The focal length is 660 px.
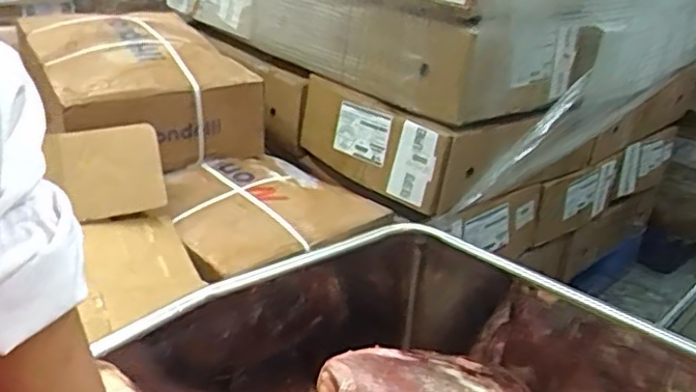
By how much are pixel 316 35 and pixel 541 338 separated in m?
0.829

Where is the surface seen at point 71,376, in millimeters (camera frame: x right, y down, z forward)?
(-148, 97, 352)

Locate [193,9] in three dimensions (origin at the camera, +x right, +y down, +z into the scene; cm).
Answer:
(-40.2, -48.3, 171.1)

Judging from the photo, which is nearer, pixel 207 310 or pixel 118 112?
pixel 207 310

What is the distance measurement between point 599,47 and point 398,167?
0.510 meters

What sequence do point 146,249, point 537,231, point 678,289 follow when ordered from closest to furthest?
point 146,249 → point 537,231 → point 678,289

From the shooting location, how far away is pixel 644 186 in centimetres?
197.4

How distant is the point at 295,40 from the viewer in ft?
4.839

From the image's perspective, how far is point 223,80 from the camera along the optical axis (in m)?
1.297

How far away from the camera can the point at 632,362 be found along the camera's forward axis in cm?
87.1

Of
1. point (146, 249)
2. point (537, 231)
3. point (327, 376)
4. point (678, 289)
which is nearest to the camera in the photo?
point (327, 376)

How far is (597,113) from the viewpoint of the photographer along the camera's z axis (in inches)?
60.65

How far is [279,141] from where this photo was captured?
156.2 cm

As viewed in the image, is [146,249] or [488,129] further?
[488,129]

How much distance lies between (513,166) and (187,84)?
27.27 inches

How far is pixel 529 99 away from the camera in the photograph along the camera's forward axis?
1.323m

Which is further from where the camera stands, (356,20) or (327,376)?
(356,20)

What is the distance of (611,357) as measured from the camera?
0.875 metres

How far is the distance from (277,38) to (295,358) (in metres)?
0.767

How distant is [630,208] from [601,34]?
796mm

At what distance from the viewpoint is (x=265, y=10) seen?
5.021 feet

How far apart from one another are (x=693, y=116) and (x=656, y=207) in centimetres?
32.8

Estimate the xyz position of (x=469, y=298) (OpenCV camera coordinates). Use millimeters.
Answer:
(215, 181, 1165)
